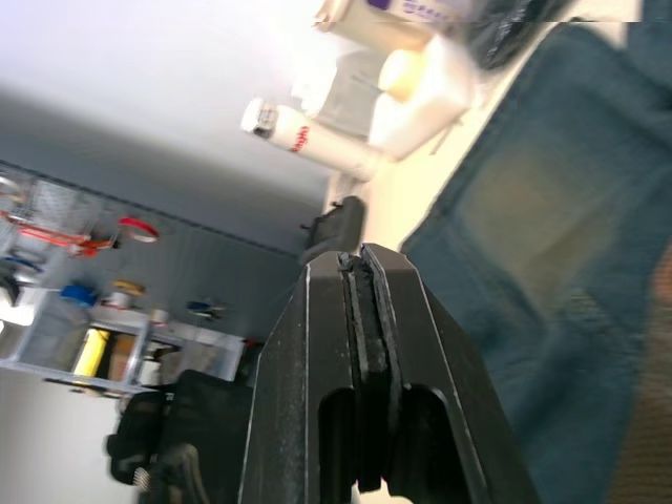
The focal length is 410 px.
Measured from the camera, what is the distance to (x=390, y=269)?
76 millimetres

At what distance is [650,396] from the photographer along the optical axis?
0.613ft

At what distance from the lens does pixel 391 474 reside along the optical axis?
64 mm

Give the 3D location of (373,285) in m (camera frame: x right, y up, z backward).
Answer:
(0.007, -0.007, -0.076)

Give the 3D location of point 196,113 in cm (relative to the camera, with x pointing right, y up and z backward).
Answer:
(-27.8, 26.9, -82.4)

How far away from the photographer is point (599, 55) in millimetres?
281

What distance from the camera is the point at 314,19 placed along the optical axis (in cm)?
51.3

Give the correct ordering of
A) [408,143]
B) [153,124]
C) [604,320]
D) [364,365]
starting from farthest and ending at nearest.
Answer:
[153,124] → [408,143] → [604,320] → [364,365]

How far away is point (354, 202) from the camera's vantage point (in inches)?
26.54

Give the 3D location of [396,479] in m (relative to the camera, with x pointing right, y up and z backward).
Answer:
(0.010, -0.036, -0.064)

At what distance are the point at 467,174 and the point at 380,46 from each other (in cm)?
22.2

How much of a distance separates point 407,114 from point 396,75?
52 millimetres

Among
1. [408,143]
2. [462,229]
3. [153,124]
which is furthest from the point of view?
[153,124]

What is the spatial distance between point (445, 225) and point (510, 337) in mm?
161

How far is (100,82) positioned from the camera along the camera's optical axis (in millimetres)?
808

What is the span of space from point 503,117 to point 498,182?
6.7 centimetres

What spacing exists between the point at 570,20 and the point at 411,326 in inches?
15.57

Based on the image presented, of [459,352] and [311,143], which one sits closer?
[459,352]

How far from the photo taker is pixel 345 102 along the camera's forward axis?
64.4cm

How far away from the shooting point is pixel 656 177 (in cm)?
21.5

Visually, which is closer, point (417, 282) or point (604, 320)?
point (417, 282)

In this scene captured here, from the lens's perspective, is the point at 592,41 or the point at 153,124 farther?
the point at 153,124

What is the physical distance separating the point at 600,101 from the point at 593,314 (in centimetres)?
14.6
